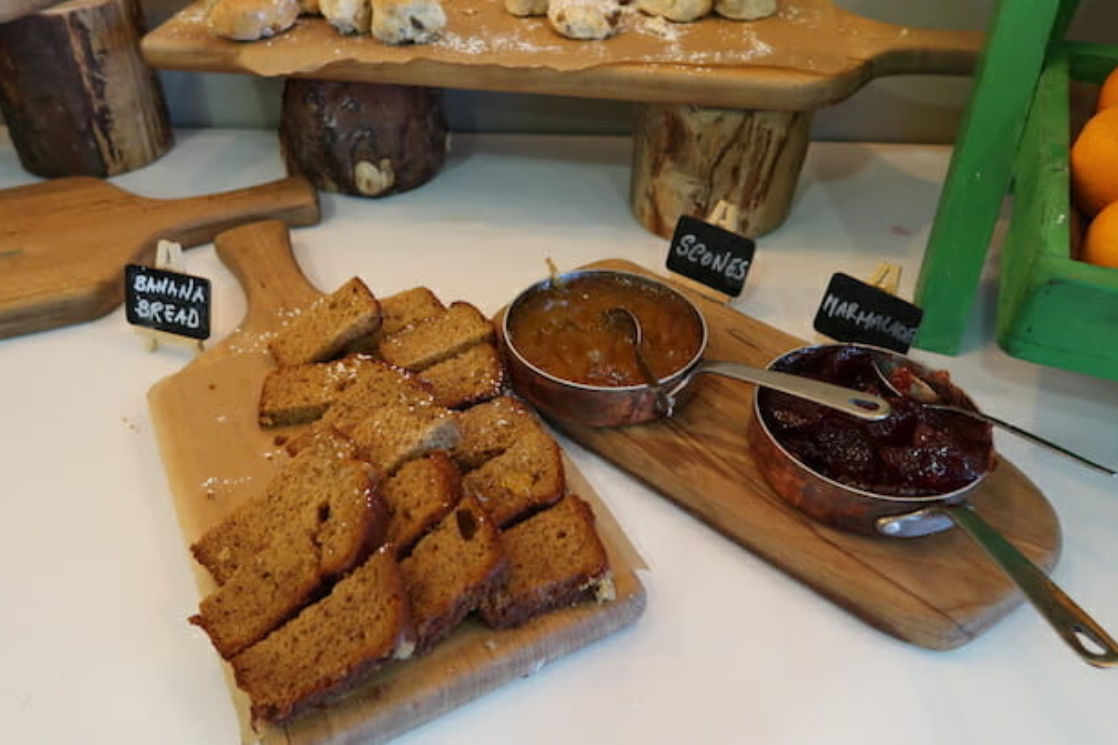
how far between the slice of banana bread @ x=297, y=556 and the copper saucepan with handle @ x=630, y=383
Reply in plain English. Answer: Around 21.0 centimetres.
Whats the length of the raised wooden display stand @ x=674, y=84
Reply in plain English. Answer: 56.6 centimetres.
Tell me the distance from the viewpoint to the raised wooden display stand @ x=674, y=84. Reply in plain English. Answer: Approximately 76.4 centimetres.
